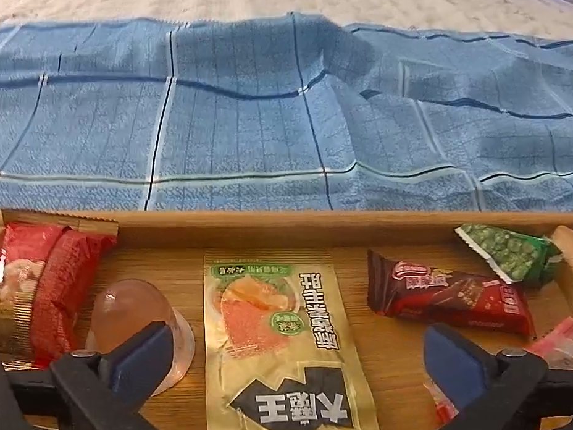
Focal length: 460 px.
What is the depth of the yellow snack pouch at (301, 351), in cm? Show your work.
Physical span ~ 6.3 cm
Edges: (207, 355), (357, 350)
Span in pixels = sqrt((357 - 207)**2 + (355 - 350)**2) = 150 px
Depth = focal length * physical span / span in pixels = 460 * 6.3 / 150 = 19.3 cm
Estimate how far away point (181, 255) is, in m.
0.222
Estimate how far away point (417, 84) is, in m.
0.375
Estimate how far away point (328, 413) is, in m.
0.161
